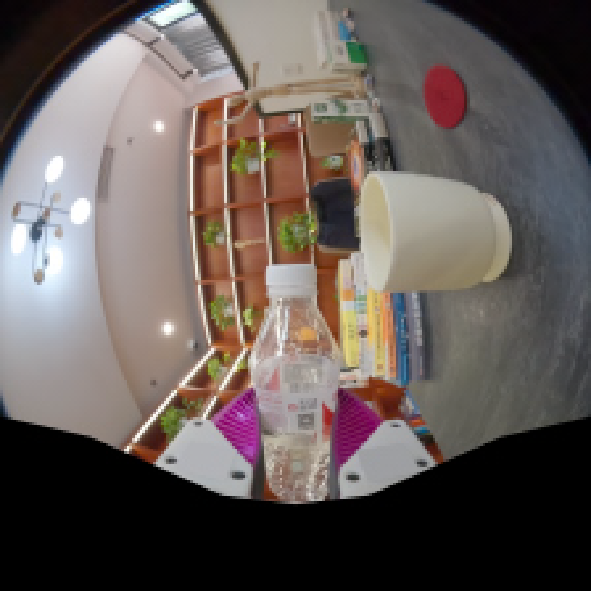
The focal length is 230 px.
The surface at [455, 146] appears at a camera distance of 0.15 meters.
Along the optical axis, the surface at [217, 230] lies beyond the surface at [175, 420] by 0.99 meters.
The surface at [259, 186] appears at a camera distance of 2.31 meters.
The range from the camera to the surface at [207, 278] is 2.56 meters.
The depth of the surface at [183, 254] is 2.39 meters.
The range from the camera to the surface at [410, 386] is 0.33 meters.
